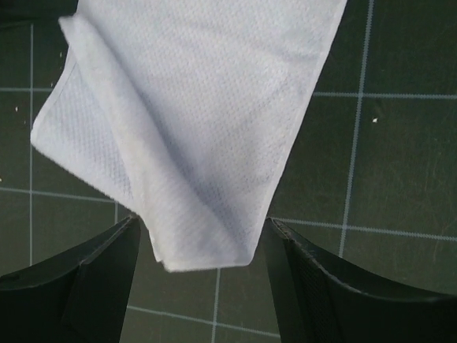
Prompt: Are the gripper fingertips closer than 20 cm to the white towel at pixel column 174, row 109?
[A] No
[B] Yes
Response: B

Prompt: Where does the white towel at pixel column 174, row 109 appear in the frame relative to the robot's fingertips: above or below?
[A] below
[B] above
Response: B

